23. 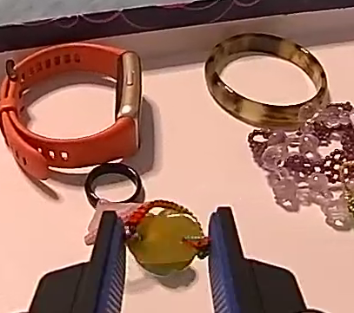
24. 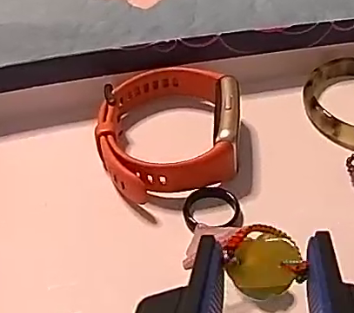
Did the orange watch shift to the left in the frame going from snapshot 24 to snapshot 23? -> yes
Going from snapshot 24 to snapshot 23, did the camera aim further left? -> no
